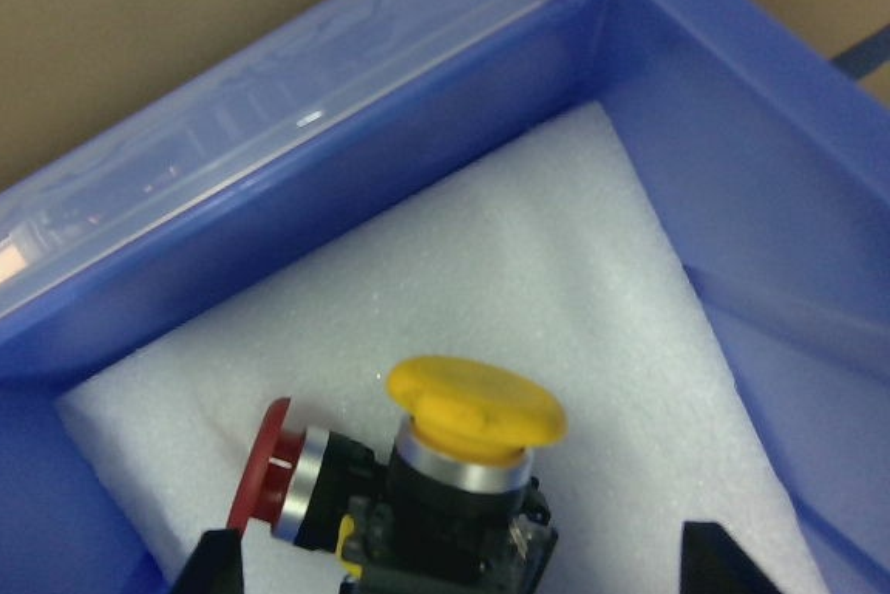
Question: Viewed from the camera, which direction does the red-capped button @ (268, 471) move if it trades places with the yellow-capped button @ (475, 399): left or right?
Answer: right

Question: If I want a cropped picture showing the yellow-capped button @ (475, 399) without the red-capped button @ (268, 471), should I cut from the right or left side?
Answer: left

